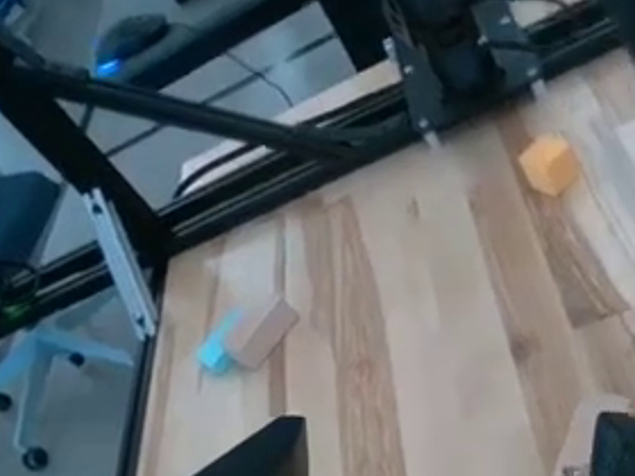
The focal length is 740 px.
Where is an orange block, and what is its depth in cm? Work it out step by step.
Location: (547, 159)
Edges: (530, 145), (570, 185)
Apparent span = √((570 - 530)² + (185 - 145)²) = 57 px
Physical span ≈ 4.5 cm
Distance = focal length × physical span / apparent span = 740 × 4.5 / 57 = 58.4 cm
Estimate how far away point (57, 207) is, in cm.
217.3
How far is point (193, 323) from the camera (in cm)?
69.9
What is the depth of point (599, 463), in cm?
10.3
